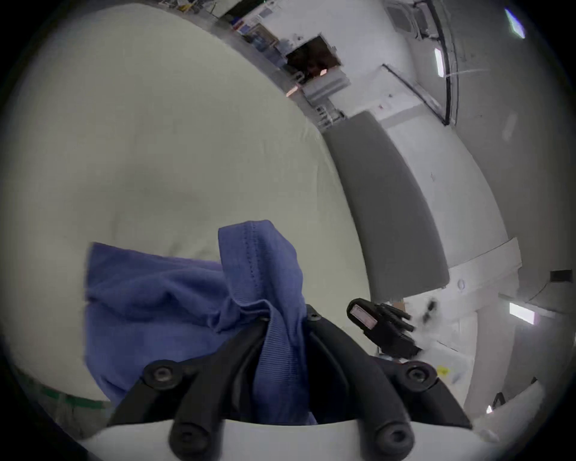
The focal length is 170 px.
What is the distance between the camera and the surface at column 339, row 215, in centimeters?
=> 87.1 centimeters
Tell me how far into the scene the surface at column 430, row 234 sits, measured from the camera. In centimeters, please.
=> 73.4 centimeters
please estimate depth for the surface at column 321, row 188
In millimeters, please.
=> 787 millimeters
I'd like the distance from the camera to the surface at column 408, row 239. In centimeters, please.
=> 81.1 centimeters
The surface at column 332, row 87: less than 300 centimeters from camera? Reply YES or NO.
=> NO
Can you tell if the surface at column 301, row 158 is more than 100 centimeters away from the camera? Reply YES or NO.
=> NO
